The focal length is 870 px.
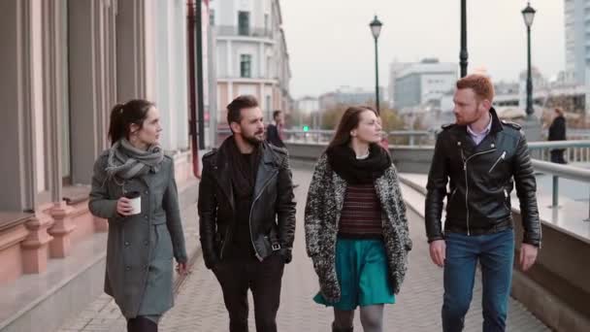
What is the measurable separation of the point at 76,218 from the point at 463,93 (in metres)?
5.25

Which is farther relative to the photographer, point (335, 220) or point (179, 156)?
point (179, 156)

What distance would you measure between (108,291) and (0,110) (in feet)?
9.11

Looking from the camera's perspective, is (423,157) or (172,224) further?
(423,157)

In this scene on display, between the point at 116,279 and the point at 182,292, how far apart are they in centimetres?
400

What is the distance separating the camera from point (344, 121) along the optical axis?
17.9ft

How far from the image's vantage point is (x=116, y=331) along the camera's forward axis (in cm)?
683

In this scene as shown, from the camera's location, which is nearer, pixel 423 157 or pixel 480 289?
pixel 480 289

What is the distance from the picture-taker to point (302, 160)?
38.1 m

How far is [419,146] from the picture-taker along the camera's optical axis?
28.7 m

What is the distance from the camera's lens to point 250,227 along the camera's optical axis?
4.99 metres

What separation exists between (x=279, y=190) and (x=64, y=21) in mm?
5792

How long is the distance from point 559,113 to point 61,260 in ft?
63.3

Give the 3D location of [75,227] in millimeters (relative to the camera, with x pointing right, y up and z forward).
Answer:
(-2133, -598, 8461)

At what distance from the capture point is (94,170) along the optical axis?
5.09 metres

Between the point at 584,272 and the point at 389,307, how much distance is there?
2289 mm

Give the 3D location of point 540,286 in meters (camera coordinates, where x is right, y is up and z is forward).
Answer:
(2.06, -1.02, 7.33)

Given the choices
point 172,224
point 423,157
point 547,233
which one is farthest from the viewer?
point 423,157

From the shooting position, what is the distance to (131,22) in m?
12.6

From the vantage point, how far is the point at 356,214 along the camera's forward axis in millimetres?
5273

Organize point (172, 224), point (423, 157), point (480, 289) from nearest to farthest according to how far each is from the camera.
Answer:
point (172, 224), point (480, 289), point (423, 157)

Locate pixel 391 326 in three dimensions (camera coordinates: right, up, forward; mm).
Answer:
(796, -1323, 7184)

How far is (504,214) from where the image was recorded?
5215 millimetres
